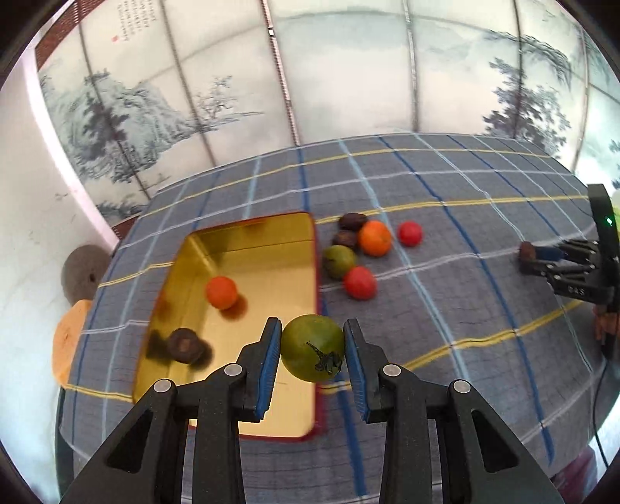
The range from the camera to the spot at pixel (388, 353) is twenty centimetres.
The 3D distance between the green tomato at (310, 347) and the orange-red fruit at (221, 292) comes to eighteen centimetres.
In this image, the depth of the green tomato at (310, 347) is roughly ten centimetres.
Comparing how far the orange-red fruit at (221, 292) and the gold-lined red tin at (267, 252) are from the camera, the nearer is the orange-red fruit.
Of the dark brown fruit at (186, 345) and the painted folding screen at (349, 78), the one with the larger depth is the painted folding screen.
